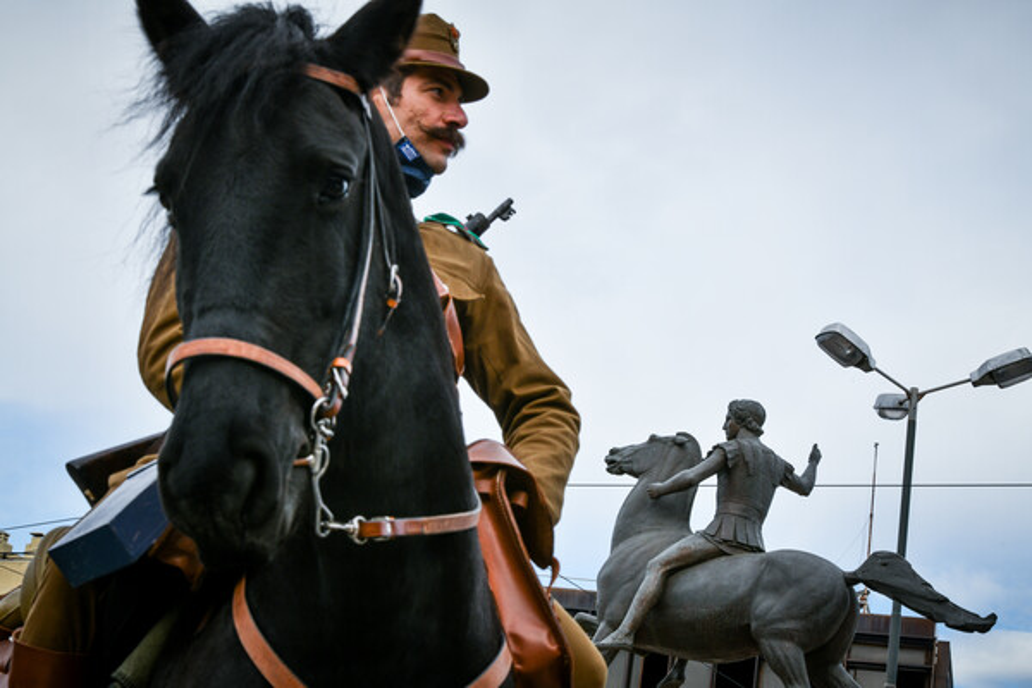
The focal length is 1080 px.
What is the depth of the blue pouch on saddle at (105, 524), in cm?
213.5
